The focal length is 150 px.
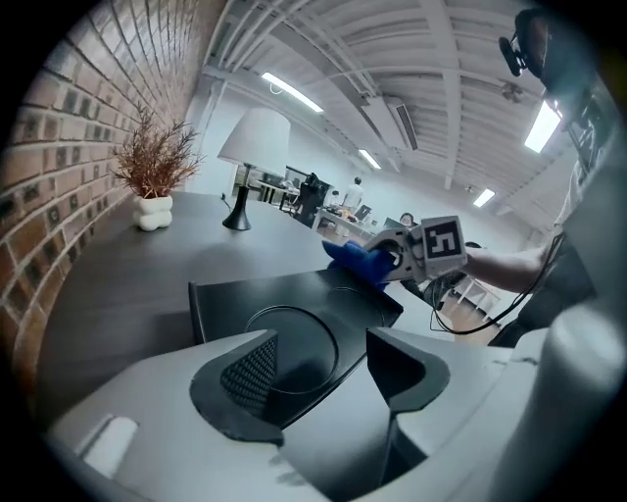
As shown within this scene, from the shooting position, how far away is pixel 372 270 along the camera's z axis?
256 mm

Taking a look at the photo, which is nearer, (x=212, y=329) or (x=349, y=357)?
(x=212, y=329)

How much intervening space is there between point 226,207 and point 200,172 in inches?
118.81

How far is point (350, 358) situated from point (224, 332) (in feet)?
0.328

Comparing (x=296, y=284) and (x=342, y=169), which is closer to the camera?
(x=296, y=284)

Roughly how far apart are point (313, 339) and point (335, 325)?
25 millimetres

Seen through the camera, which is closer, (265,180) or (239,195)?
(239,195)

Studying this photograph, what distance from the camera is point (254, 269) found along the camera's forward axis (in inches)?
12.20

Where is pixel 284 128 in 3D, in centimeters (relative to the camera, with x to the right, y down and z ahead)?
(-9.3, -35.6, 34.6)

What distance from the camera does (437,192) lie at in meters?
3.420

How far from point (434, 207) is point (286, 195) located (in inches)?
162.80

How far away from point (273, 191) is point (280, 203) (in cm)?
34.0

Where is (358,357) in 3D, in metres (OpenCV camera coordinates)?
(0.035, 0.089, 0.108)

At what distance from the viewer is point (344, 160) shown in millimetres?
4355

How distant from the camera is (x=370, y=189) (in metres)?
4.359

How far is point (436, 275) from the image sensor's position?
18.9 cm

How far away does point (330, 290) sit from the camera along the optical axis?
15.7cm

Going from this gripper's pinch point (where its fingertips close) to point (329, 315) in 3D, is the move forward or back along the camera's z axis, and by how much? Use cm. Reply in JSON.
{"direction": "forward", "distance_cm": 2.2}

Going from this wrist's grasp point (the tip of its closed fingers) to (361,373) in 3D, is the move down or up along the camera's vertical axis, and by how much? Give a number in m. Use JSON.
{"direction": "down", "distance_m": 0.127}

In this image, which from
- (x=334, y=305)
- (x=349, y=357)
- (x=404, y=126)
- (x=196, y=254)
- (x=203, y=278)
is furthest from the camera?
(x=404, y=126)

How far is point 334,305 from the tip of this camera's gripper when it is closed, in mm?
35

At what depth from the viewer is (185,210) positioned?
1.378 feet

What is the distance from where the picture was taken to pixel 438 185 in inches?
132.86

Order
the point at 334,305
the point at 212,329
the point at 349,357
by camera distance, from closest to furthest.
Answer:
the point at 212,329, the point at 349,357, the point at 334,305

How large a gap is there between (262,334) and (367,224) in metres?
1.870

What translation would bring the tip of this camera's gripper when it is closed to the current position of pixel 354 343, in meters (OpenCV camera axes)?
(0.025, 0.027, 0.007)

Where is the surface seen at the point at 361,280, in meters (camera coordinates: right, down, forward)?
(0.080, 0.051, 0.262)
